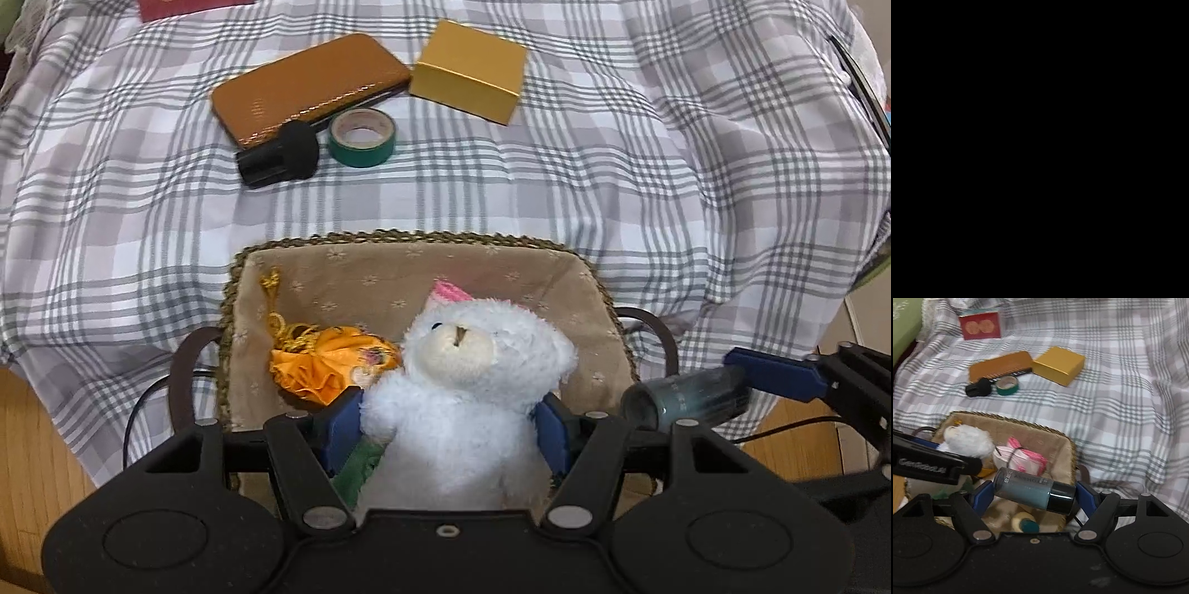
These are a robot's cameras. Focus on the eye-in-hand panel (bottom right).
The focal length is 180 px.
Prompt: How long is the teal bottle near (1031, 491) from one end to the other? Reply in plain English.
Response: Probably 62 millimeters.

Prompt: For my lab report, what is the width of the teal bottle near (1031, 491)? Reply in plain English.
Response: That'd be about 23 millimeters.

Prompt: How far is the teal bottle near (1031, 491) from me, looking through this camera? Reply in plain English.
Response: That's 127 millimeters.

